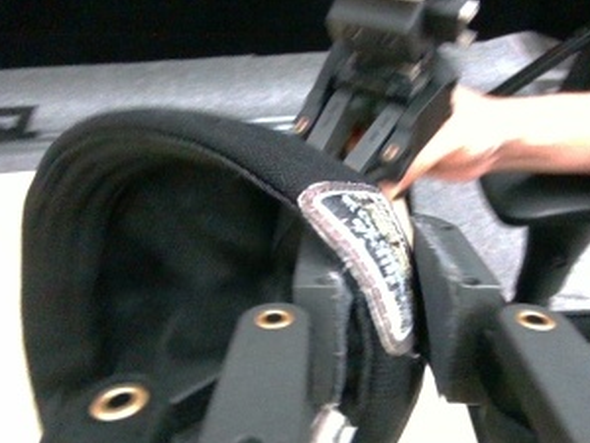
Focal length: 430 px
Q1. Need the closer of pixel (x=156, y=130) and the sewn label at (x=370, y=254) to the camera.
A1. the sewn label at (x=370, y=254)

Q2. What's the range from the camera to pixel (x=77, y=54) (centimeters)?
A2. Pixel (x=77, y=54) sits about 124.7 centimeters away.

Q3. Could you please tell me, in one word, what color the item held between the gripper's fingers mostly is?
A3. Black

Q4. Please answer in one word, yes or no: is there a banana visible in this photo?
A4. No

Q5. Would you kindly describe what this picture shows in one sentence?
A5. A gripper's dark fingers pinch the edge of a black fabric item, possibly a cap or bag, with a patch on it, while a person's hand and another dark mechanical device appear blurred in the background.

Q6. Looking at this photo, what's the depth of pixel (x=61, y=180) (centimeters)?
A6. Estimated at 15.7 centimeters.

